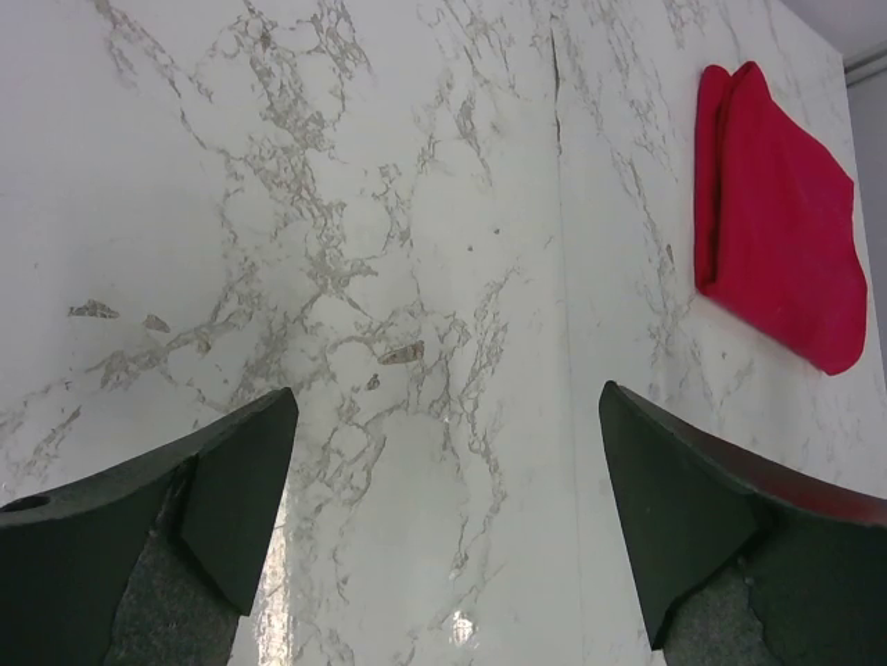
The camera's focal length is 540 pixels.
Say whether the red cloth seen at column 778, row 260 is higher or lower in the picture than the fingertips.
higher
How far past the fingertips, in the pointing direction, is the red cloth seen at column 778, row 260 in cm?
around 24.5 cm
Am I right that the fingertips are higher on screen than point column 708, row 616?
yes
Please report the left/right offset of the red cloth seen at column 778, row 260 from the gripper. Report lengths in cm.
right 26.9 cm
